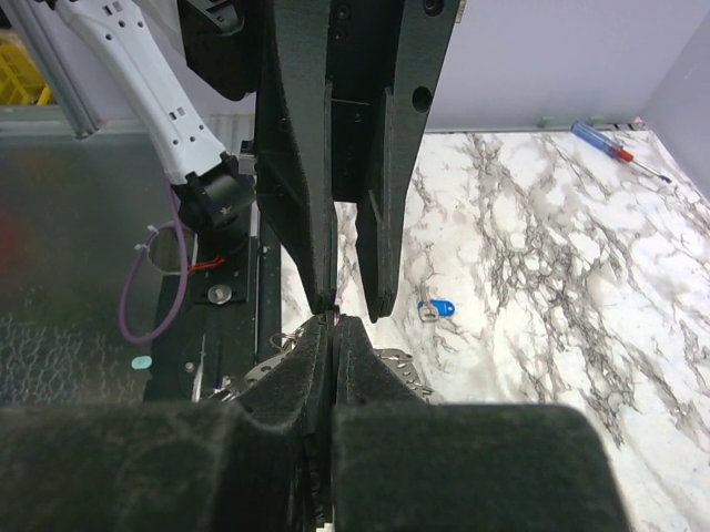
Input: Estimate the camera's range to point x=195, y=227.
A: 53.5 cm B: 100.1 cm
Output: A
Input: Depth estimate for point x=77, y=70, please.
A: 67.0 cm B: 144.8 cm
Output: A
Input: Depth of point x=44, y=54 from the viewer?
A: 41.1 cm B: 95.0 cm C: 62.5 cm D: 27.1 cm
Output: C
Input: Tell me which of point x=169, y=333 and point x=188, y=85 sits nearer to the lens.
A: point x=169, y=333 B: point x=188, y=85
Output: A
